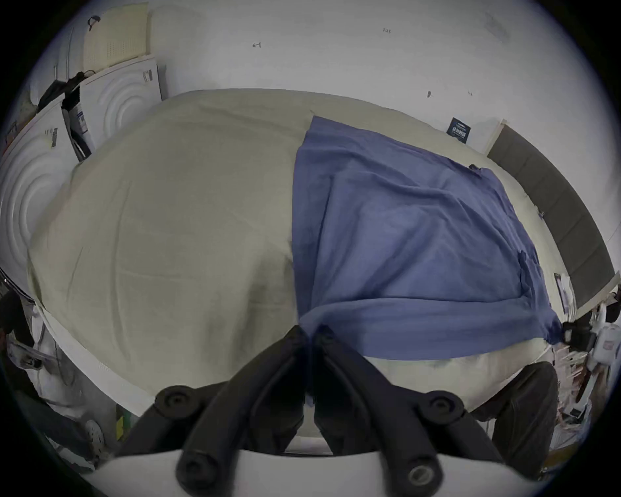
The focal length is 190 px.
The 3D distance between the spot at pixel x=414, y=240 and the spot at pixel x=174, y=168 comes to 35.2 cm.
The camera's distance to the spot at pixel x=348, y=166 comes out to 24.9 cm.
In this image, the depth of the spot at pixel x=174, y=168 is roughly 22.1 cm.
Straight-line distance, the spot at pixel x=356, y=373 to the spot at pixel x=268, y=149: 29.9 cm.
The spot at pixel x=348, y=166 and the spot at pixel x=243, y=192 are 15.0 cm apart.
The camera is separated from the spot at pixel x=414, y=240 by 19.9 cm.
